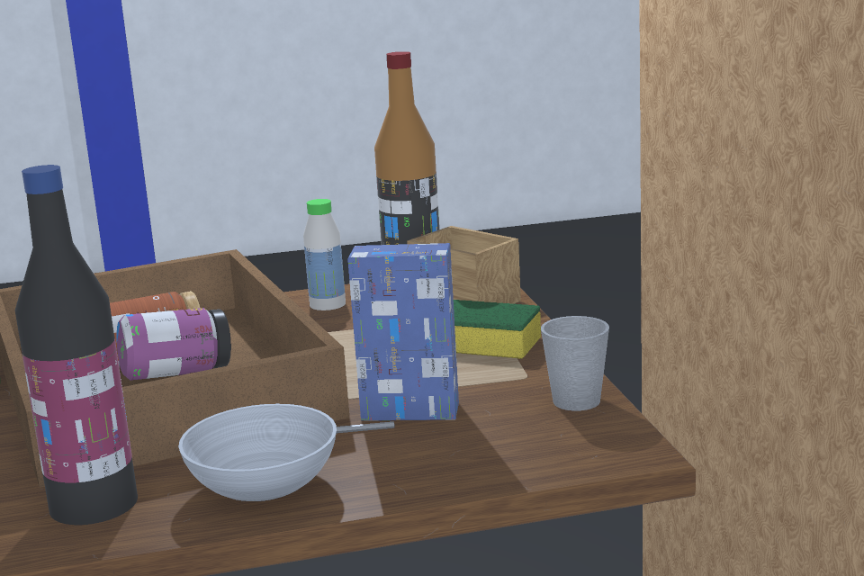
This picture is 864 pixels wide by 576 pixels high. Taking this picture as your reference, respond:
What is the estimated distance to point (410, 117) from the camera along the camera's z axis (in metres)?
1.554

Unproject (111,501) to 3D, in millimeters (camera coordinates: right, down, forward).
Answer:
(-274, 182, 1077)

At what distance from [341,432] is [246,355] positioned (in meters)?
0.247

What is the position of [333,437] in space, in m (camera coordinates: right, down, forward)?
(-0.086, 0.130, 1.096)

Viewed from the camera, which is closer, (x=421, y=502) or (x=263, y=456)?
(x=421, y=502)

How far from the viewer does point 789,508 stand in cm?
140.2

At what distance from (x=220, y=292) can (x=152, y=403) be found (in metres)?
0.420

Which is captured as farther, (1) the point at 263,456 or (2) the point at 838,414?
(2) the point at 838,414

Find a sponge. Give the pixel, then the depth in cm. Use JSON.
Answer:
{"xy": [496, 328], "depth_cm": 137.3}

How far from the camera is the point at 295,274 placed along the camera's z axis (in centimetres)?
407.4

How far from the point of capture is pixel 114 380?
1063mm

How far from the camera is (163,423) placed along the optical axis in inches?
46.34

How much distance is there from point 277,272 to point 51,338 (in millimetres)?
3091

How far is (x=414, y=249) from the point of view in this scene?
3.952 ft

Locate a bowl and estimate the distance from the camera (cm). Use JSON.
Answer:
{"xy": [258, 447], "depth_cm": 116.6}

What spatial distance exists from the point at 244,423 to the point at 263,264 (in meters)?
3.062

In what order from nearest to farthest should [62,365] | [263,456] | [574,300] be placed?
[62,365] < [263,456] < [574,300]

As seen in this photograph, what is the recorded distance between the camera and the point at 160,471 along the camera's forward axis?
116.4 cm

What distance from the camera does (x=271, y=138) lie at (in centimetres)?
420.0
